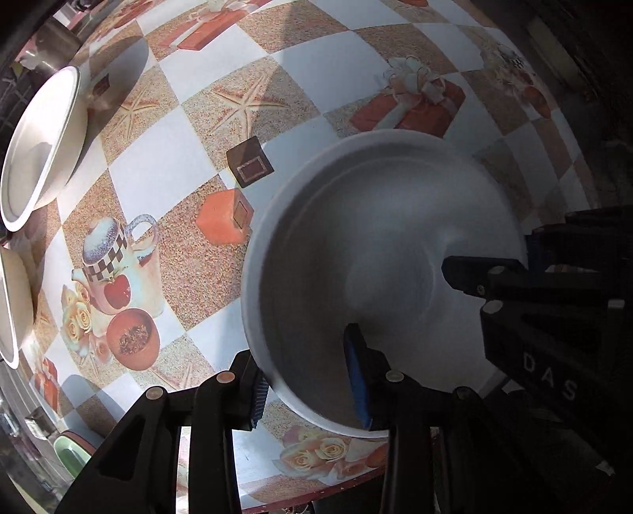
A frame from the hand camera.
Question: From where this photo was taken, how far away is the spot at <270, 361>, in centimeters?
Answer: 9.0 centimeters from the camera.

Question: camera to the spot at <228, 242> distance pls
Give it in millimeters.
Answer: Estimated at 127 millimeters.

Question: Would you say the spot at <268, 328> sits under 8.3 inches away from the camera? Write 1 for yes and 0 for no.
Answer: 1

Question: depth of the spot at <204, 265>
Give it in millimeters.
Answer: Roughly 128 millimeters from the viewpoint.

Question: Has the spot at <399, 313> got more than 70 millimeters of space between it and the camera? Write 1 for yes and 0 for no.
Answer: 1

